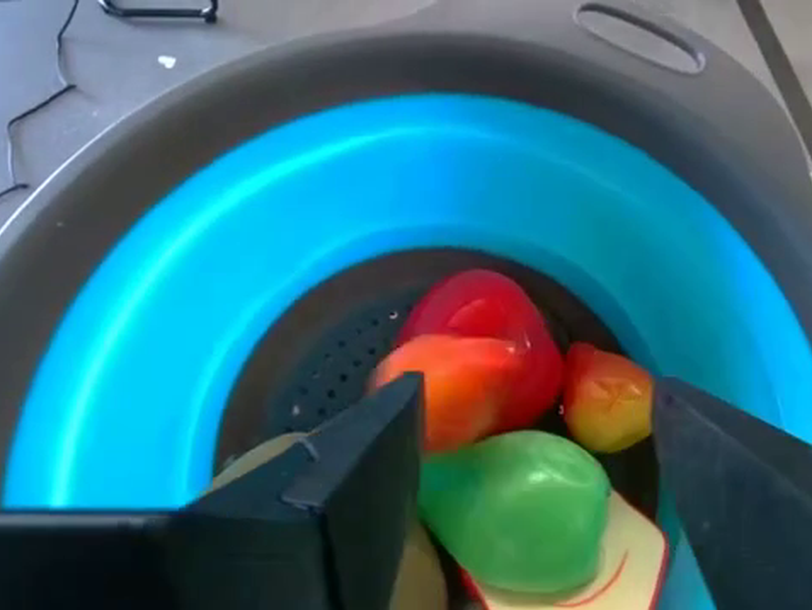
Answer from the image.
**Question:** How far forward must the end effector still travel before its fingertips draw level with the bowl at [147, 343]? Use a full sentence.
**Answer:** Ignoring sideways offset, the bowl at [147, 343] is ahead of the fingertips along the gripper's axis by 0.023 m.

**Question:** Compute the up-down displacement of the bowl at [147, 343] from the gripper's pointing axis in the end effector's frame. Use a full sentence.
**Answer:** The gripper's vertical error to the bowl at [147, 343], expressed in its own frame, is 0.004 m up.

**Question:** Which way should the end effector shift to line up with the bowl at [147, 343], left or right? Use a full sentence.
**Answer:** The side of the gripper that the bowl at [147, 343] is on is the left.

